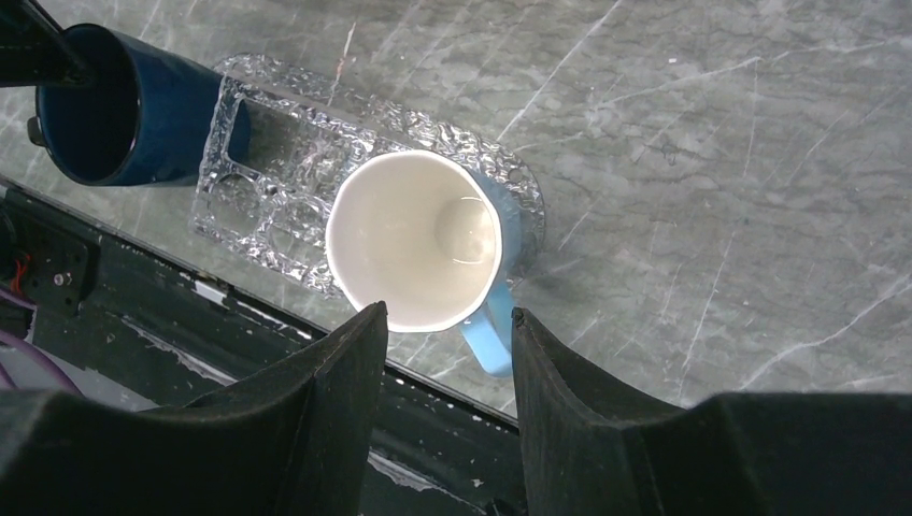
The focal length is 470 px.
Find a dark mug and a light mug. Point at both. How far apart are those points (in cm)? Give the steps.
Dark mug: at (122, 129), depth ~ 30.7 cm
Light mug: at (423, 226), depth ~ 29.1 cm
Gap in the image plane ~ 21.3 cm
Depth gap = 30.7 - 29.1 = 1.6 cm
Total distance = sqrt(gap in the image plane**2 + depth gap**2) = sqrt(21.3**2 + 1.6**2) = 21.4 cm
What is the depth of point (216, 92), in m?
0.29
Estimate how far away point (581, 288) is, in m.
0.30
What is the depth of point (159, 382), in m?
0.39
